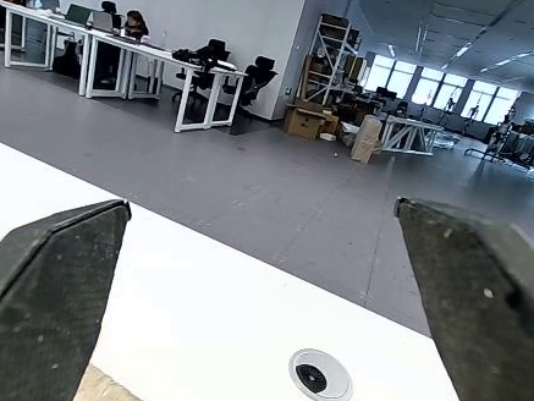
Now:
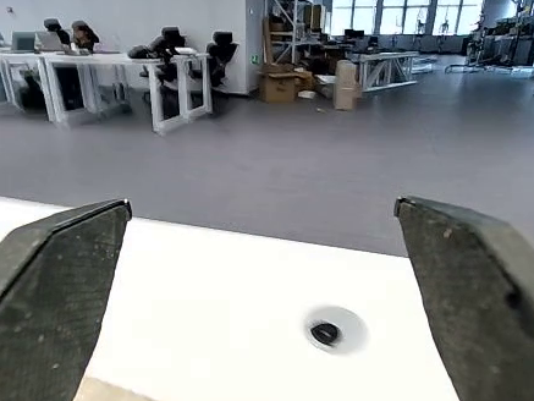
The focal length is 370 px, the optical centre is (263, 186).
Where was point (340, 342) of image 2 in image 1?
[325, 390]
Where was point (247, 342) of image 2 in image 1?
[233, 363]
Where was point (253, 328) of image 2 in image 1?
[241, 350]
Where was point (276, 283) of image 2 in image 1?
[272, 312]
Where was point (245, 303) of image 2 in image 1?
[238, 324]
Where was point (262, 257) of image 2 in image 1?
[262, 283]
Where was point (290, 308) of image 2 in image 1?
[281, 341]
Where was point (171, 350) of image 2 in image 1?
[158, 349]
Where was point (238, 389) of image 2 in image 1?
out of view
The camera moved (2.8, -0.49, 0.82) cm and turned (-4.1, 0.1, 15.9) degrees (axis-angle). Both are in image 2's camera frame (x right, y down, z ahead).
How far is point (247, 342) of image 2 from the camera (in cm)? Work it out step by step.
Same point in image 1: (233, 363)
Lens distortion: small
With the camera's turn undone = (233, 363) rotated by (4.1, -0.1, -15.9) degrees = (278, 333)
Disparity in x = 278 - 247 = 31 px
Pixels from centre = 278 - 263 = 15 px
Depth = (focal length · move right - pixels from centre · move ahead) / disparity = (370 · 2.8 - 15 · 0.82) / 31 = (1036 - 12.3) / 31 = 1023.7 / 31 = 33.0 cm
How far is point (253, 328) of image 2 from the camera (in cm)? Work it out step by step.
Same point in image 1: (241, 350)
Lens distortion: small
With the camera's turn undone = (241, 350) rotated by (4.1, -0.1, -15.9) degrees = (282, 319)
Disparity in x = 282 - 253 = 29 px
Pixels from centre = 282 - 263 = 19 px
Depth = (focal length · move right - pixels from centre · move ahead) / disparity = (370 · 2.8 - 19 · 0.82) / 29 = (1036 - 15.58) / 29 = 1020.42 / 29 = 35.2 cm
